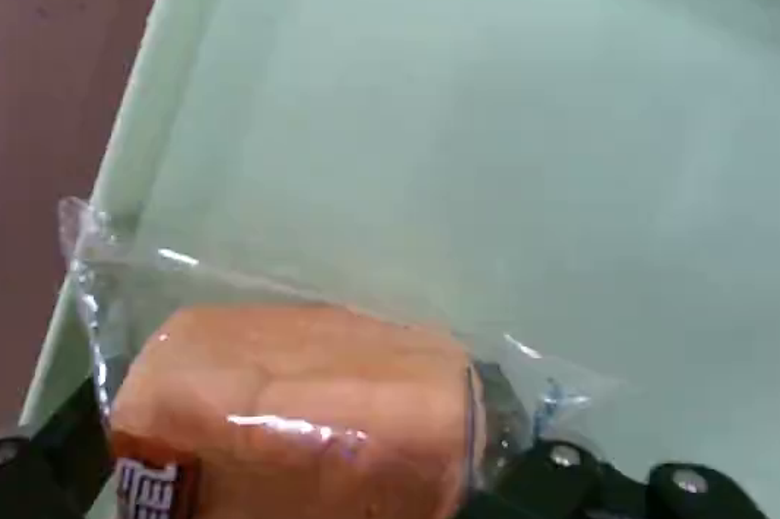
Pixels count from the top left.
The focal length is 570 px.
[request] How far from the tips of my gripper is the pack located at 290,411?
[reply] Estimated at 52 mm.
